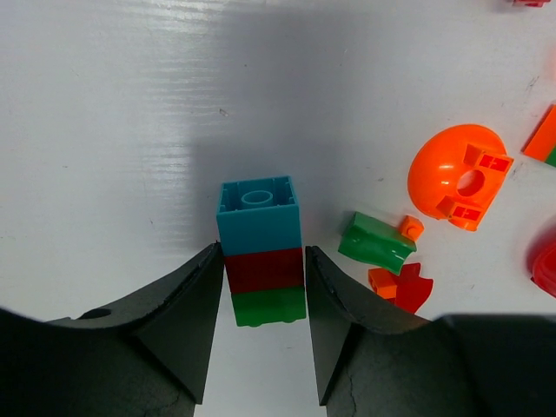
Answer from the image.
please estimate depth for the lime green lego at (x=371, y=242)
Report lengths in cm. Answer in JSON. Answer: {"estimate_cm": 15.6}
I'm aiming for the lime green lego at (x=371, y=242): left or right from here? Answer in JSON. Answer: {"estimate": "right"}
